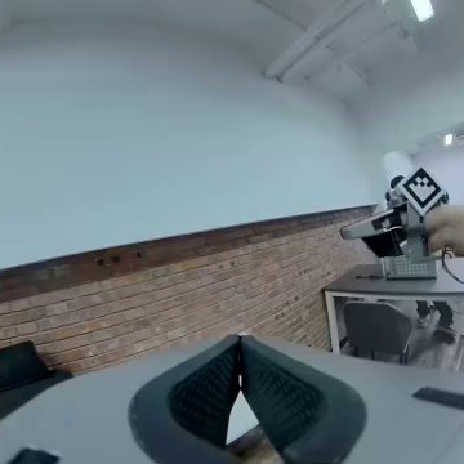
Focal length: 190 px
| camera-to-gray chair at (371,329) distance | 1.022 metres. |
